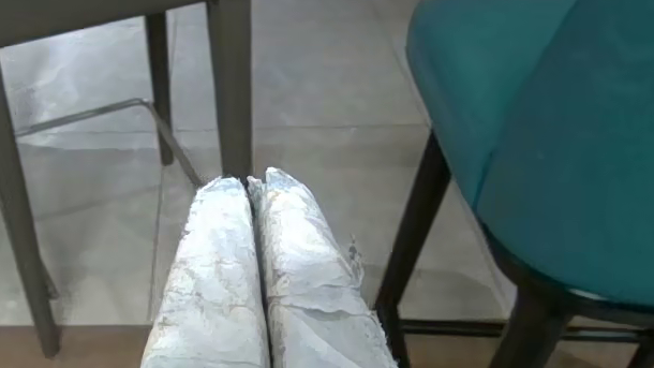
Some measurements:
Depth of the spot at pixel (529, 227) from the viewer? In millimeters, please. Answer in a sentence.
Answer: The camera is separated from the spot at pixel (529, 227) by 478 millimetres.
The spot at pixel (35, 199) is how far from the spot at pixel (615, 152)? In millimeters, please. Answer in a sentence.
Answer: Measured point to point, the spot at pixel (615, 152) and the spot at pixel (35, 199) are 1217 millimetres apart.
What depth does the camera see the spot at pixel (478, 351) at? In millimeters, please. Answer in a sentence.
Answer: Along the camera's viewing axis, the spot at pixel (478, 351) is 1162 millimetres out.
